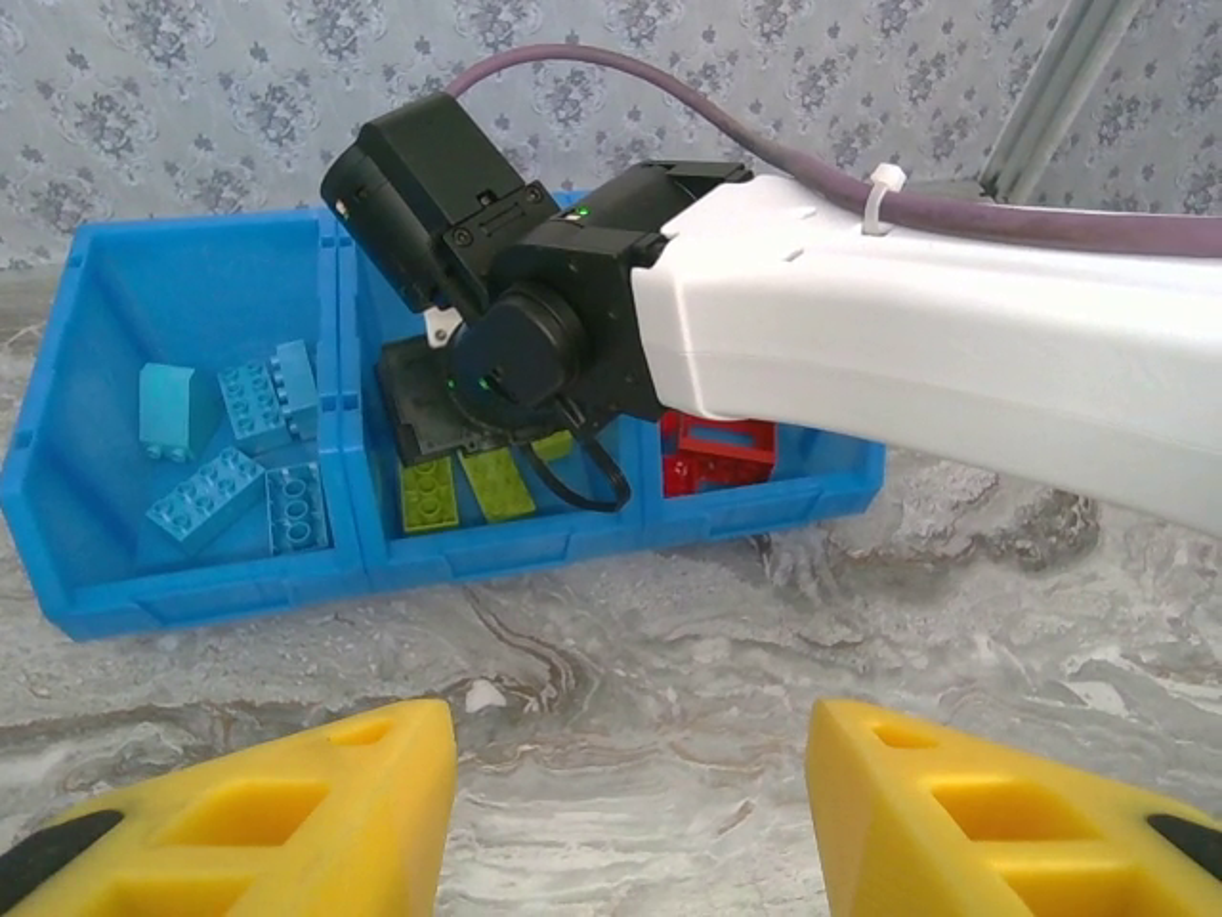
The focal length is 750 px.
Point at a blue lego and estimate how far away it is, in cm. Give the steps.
Location: (180, 400)
Opposite edges: (180, 367), (180, 461)
Apparent size = 461 - 367 = 94 px
True size: about 5.9 cm
Distance from the camera = focal length * true size / apparent size = 750 * 5.9 / 94 = 47.1 cm
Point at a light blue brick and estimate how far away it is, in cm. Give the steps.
Location: (210, 501)
Opposite edges: (192, 476), (230, 524)
Apparent size = sqrt((230 - 192)^2 + (524 - 476)^2) = 61 px
True size: about 3.7 cm
Distance from the camera = focal length * true size / apparent size = 750 * 3.7 / 61 = 45.5 cm
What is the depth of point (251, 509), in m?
0.466
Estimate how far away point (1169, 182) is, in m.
0.657
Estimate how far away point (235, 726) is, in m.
0.391
